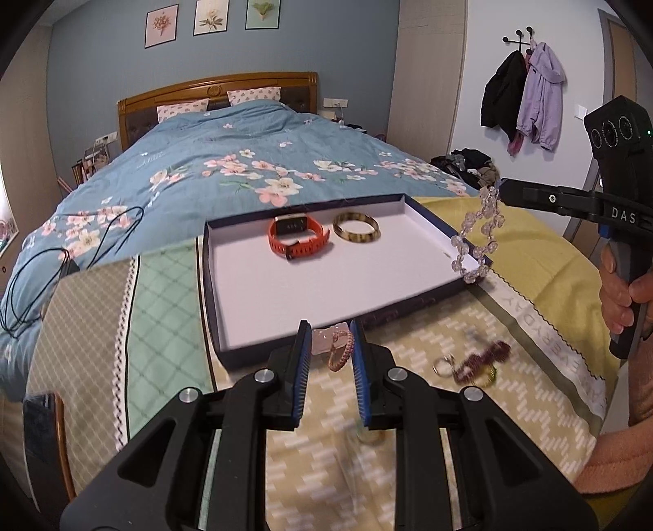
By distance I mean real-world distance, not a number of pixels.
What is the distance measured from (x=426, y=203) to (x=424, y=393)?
1.315 feet

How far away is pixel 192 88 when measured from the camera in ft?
4.800

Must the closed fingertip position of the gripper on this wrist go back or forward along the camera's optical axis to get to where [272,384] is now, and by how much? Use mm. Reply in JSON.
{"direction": "back", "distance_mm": 57}

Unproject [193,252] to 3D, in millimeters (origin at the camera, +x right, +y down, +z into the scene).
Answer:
(-168, -14, 279)

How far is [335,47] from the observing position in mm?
1722

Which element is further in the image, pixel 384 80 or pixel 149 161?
pixel 384 80

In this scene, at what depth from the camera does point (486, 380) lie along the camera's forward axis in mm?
171

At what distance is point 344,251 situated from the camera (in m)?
0.300

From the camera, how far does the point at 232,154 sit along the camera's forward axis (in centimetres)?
77.4

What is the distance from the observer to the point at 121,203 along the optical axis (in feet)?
2.036

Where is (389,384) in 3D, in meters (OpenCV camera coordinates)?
(0.020, 0.040, 0.075)

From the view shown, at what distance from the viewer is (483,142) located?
1.492m

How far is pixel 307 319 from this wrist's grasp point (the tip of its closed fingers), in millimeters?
92

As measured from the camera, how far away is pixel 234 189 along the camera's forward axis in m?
0.524

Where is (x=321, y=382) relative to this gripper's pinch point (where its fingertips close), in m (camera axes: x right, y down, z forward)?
(-0.005, 0.054, 0.043)

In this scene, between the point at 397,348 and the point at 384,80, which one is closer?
the point at 397,348

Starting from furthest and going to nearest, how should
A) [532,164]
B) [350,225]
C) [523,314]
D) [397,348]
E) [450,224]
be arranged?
[532,164], [450,224], [350,225], [523,314], [397,348]

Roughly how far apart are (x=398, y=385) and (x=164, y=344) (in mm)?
200

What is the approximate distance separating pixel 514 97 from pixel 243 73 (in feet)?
6.716

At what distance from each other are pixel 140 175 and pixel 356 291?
3.071 feet

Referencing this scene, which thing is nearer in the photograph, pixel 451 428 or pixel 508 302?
pixel 451 428

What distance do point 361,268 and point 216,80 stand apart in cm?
219.0

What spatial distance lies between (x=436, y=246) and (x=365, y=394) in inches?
11.59

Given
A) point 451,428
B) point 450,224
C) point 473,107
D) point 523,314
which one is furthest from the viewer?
point 473,107

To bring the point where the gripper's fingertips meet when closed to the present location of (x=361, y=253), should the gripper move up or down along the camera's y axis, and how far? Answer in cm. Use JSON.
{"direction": "up", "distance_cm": 4.7}

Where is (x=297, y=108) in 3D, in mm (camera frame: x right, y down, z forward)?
(-278, -1354, 1901)

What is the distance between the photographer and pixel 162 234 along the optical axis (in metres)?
0.399
